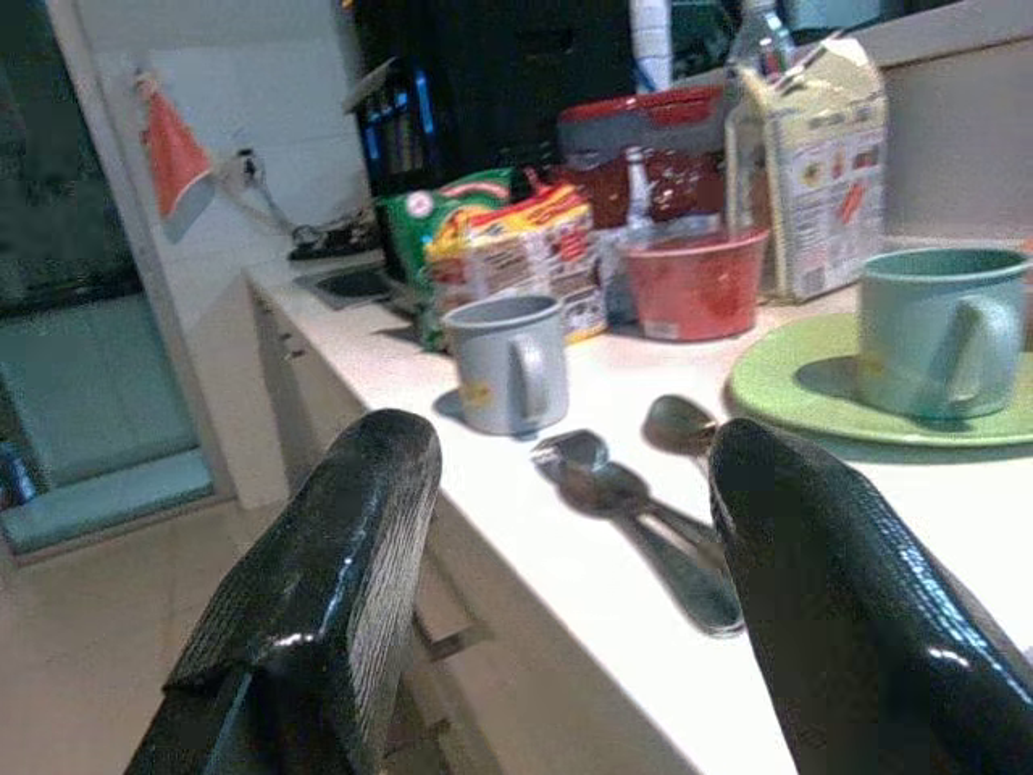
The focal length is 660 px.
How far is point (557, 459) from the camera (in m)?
0.37
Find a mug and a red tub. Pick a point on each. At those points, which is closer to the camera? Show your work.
Mug: at (504, 339), depth ≈ 41.8 cm
Red tub: at (694, 283), depth ≈ 54.6 cm
Comparison: 41.8 < 54.6
Answer: mug
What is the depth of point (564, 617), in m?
0.27
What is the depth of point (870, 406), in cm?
38.4
